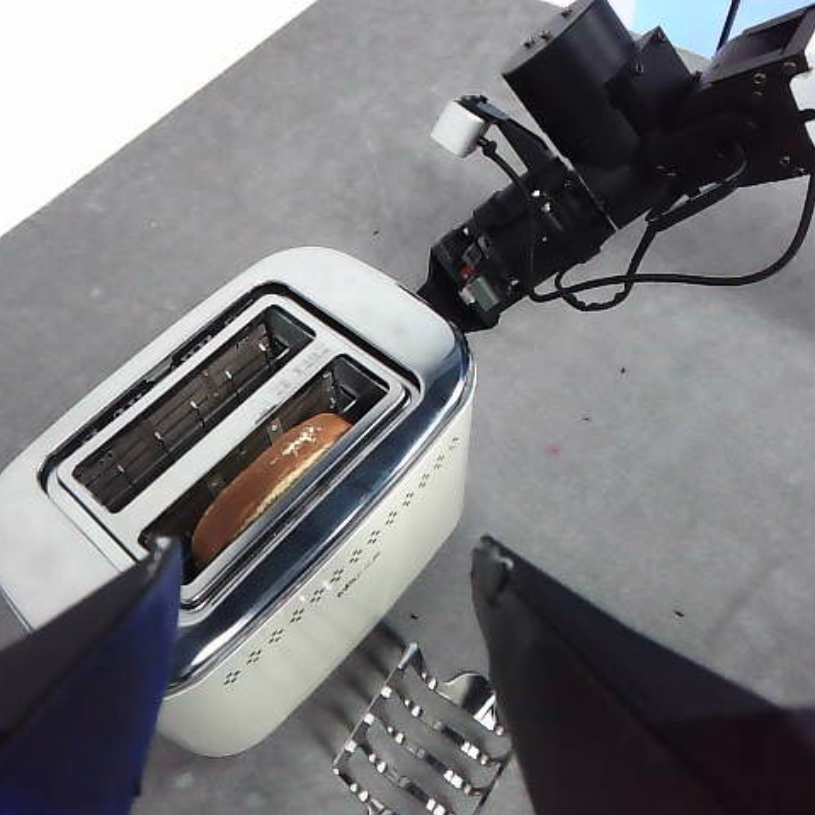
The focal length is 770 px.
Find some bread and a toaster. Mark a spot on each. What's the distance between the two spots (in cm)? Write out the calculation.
Bread: pixel (291, 455), depth: about 37.0 cm
Toaster: pixel (310, 332), depth: about 41.6 cm
Difference across the image: about 6.4 cm
Depth difference = 41.6 - 37.0 = 4.6 cm
Straight-line distance = sqrt(difference across the image^2 + depth difference^2) = sqrt(6.4^2 + 4.6^2) = 7.9 cm
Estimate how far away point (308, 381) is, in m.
0.395
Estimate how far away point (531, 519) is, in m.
0.530
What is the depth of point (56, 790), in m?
0.084
